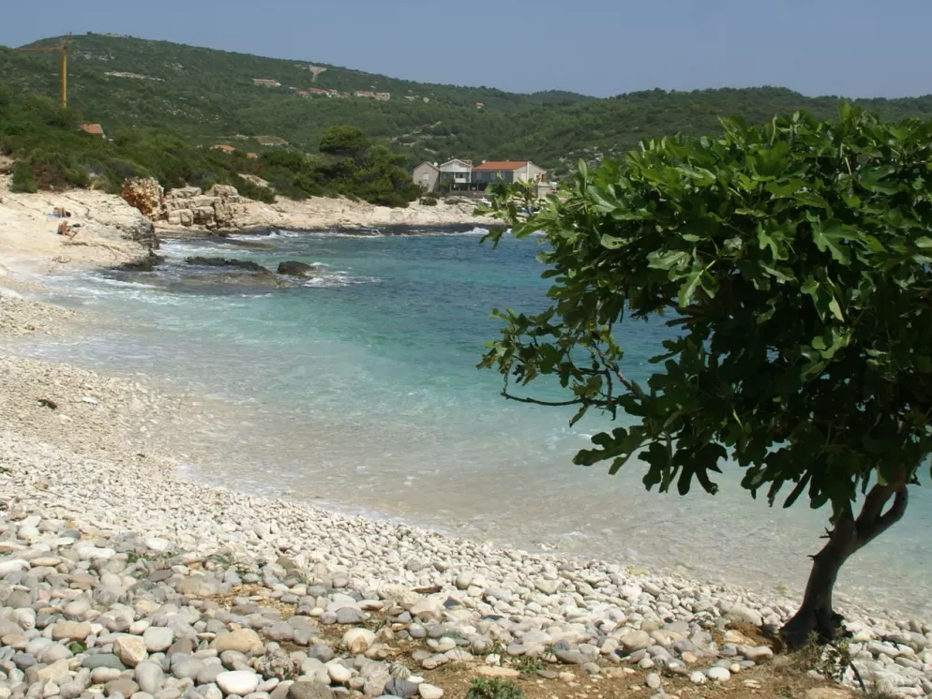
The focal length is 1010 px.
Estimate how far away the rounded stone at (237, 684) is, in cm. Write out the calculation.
Edges: (215, 681), (260, 681)
Actual span ≈ 21.5 cm
Span in the image = 260 - 215 = 45 px
Distance from the camera = focal length · actual span / span in the image = 1010 · 21.5 / 45 = 482.6 cm
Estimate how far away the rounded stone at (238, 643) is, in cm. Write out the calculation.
Edges: (212, 642), (263, 646)
Actual span ≈ 26.6 cm
Span in the image = √((263 - 212)² + (646 - 642)²) = 51 px
Distance from the camera = focal length · actual span / span in the image = 1010 · 26.6 / 51 = 526.8 cm
